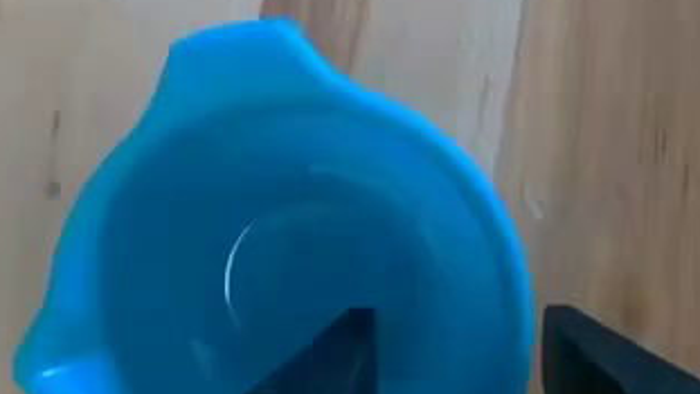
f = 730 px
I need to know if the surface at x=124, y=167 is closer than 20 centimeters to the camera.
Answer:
Yes.
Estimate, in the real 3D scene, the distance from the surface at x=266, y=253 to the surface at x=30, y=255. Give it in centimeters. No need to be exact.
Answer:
About 4 centimeters.
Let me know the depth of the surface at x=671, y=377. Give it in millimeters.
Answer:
About 78 millimeters.
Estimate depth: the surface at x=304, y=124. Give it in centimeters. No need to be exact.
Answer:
About 10 centimeters.
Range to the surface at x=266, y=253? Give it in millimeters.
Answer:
About 116 millimeters.
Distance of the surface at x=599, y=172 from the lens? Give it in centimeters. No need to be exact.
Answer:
About 12 centimeters.
